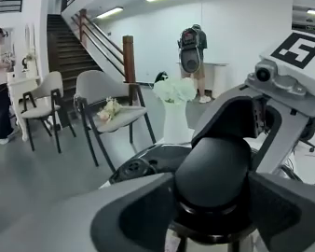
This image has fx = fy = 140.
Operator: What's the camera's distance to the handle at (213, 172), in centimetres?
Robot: Close to 10.4 cm.
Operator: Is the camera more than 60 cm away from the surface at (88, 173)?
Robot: yes
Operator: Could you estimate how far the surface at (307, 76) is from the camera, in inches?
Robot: Close to 3.0 in.
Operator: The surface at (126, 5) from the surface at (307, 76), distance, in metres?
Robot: Estimated: 5.147 m.
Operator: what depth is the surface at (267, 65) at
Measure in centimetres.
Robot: Maybe 11.4 cm.
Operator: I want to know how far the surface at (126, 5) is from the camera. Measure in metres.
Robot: Somewhere near 3.608 m.
